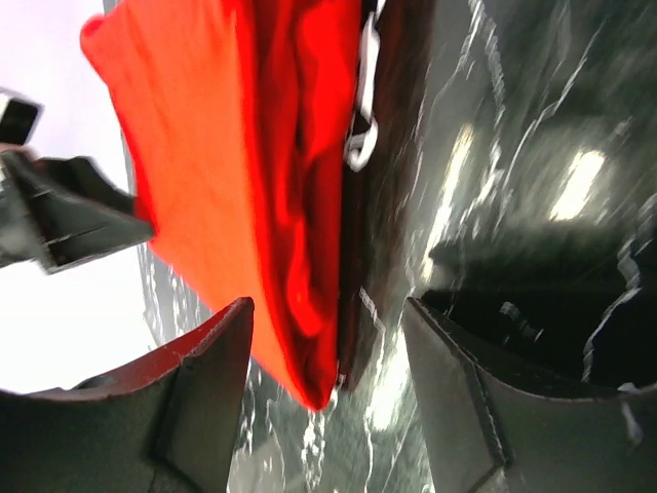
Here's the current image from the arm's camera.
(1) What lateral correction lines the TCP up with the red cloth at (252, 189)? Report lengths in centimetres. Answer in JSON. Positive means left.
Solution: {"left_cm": 2.8}
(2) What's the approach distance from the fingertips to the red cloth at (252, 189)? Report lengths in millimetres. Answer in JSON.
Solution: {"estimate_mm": 31}
